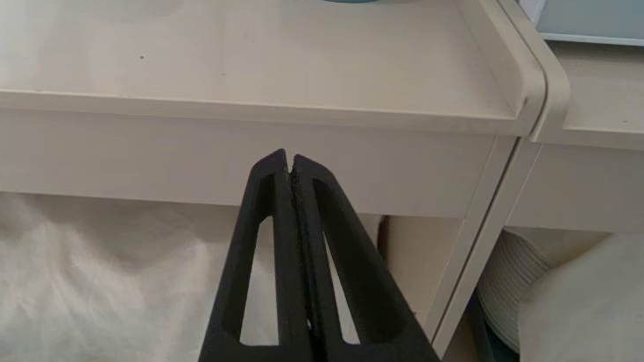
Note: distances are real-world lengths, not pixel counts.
> Work out how far the spot at pixel (60, 73) is from the spot at pixel (29, 92).
I get 30 millimetres.
> Report the point-to-point distance between the spot at pixel (122, 327) and the spot at pixel (77, 279).
That's roughly 85 millimetres.
> Please determine how far apart the spot at pixel (431, 122) and the spot at pixel (513, 341) are.
Around 482 millimetres, point to point.
> Work out whether the spot at pixel (513, 341) or the spot at pixel (60, 73) is the more distant one.
That's the spot at pixel (513, 341).
> Is the spot at pixel (77, 279) more than 500 millimetres from where the picture was taken? (yes/no)
yes
